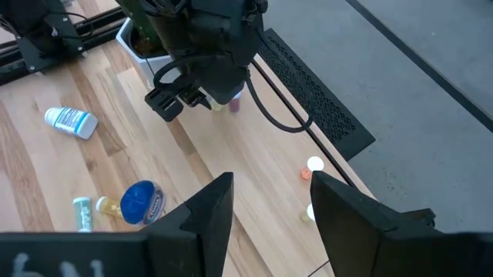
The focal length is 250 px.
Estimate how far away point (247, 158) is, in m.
0.46
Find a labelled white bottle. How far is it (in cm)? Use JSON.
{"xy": [71, 120], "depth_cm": 48.9}
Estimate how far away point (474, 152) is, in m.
1.44
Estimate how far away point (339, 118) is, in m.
0.86
